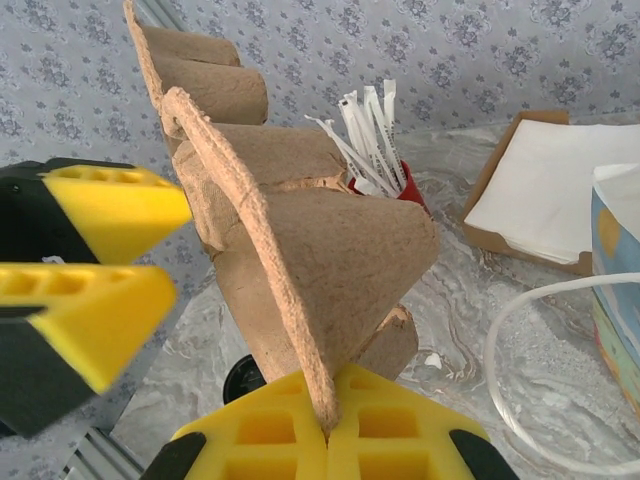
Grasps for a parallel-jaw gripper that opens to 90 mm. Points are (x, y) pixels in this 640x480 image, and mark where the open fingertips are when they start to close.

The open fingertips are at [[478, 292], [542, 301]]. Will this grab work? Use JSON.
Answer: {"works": false, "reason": "off_balance"}

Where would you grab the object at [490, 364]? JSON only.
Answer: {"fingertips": [[480, 342], [518, 351]]}

